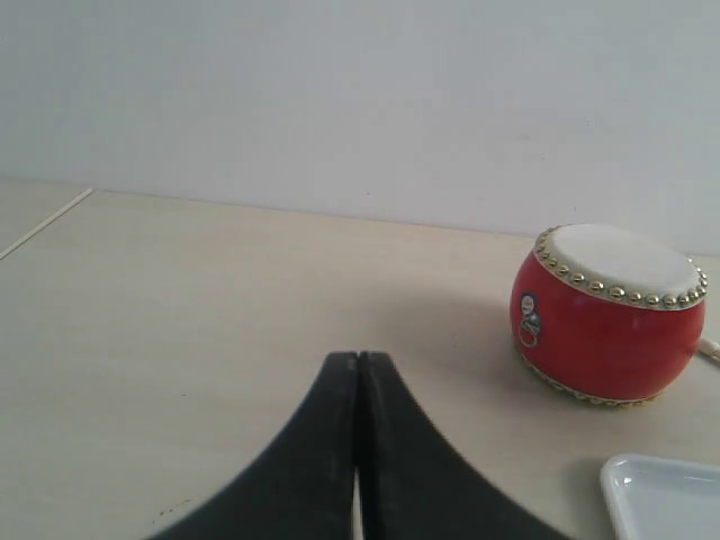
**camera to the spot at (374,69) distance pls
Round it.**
0.63 m

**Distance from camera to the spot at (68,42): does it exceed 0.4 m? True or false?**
True

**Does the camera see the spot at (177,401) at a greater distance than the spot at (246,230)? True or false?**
False

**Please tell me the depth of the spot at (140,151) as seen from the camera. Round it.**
0.70 m

